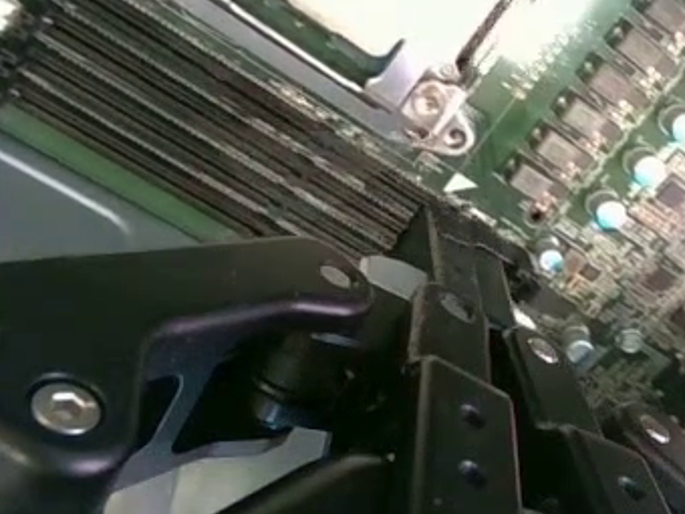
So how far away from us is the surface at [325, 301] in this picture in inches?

4.1 inches

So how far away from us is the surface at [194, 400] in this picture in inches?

3.9 inches

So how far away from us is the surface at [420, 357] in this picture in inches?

4.0 inches

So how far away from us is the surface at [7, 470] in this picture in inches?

2.6 inches

